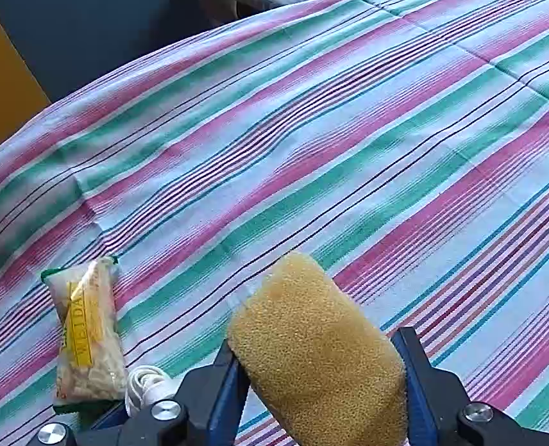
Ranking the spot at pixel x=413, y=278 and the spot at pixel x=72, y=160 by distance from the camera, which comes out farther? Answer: The spot at pixel x=72, y=160.
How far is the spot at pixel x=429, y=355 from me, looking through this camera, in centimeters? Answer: 16.7 cm.
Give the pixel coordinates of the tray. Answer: I can't tell, because I don't see any tray.
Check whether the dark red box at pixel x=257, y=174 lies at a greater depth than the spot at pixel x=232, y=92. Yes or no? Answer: There isn't a dark red box in this view.
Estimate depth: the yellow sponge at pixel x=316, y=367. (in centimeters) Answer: 9.5 cm.
